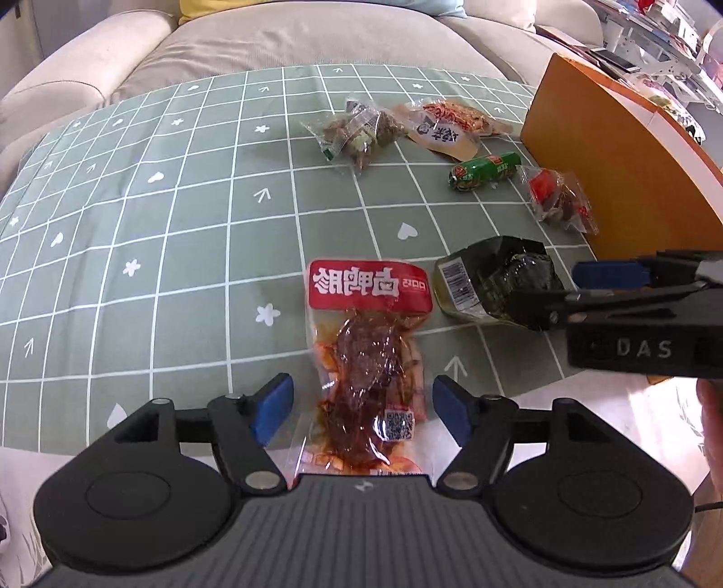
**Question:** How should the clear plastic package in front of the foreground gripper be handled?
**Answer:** It should be grasped gently by its sides so that the wrapping is not torn and the contents are not crushed.

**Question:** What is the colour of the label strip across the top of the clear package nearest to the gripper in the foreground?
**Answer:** Red with white lettering

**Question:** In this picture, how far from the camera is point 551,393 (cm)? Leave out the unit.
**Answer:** 17.5

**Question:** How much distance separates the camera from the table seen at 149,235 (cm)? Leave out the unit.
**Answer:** 20.3

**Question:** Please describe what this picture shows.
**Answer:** The picture shows a black gripper in the foreground facing a clear food package on a table covered with a grid-patterned cloth, with several other small wrapped items, a second gripper and an open box to the right, and a sofa in the background.

